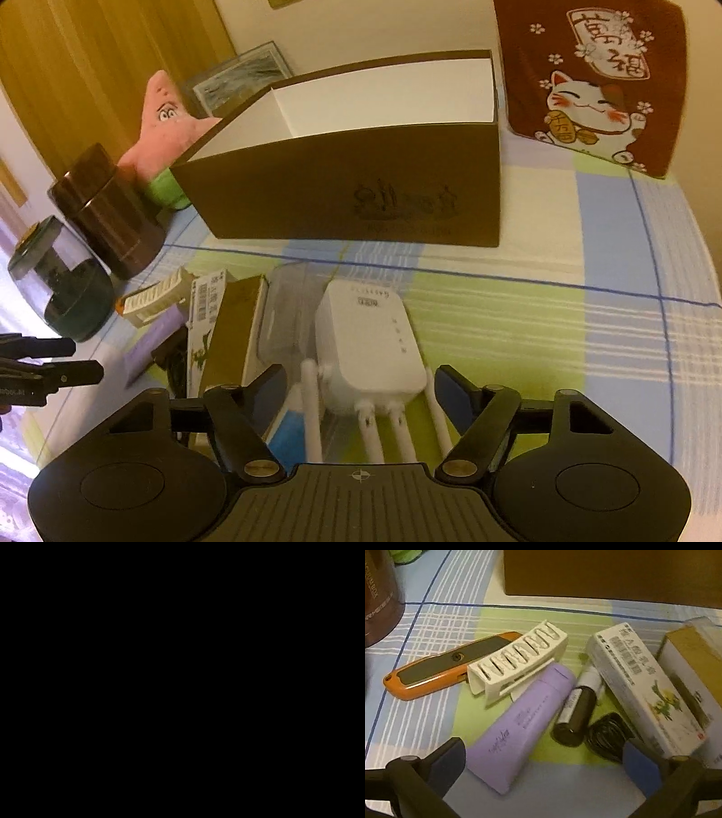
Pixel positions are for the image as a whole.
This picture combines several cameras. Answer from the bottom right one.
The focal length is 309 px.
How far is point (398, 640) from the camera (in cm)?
30.2
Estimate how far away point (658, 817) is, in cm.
6.3
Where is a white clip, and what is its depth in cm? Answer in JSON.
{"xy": [518, 662], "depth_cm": 24.0}
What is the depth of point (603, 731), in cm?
23.3
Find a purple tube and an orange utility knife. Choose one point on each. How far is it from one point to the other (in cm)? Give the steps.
Purple tube: at (524, 728), depth ≈ 23.1 cm
Orange utility knife: at (446, 666), depth ≈ 26.2 cm
Difference across the image ≈ 8.6 cm
Depth difference = 26.2 - 23.1 = 3.1 cm
Straight-line distance = sqrt(difference across the image^2 + depth difference^2) = sqrt(8.6^2 + 3.1^2) = 9.1 cm
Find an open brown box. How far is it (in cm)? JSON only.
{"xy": [636, 558], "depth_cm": 30.5}
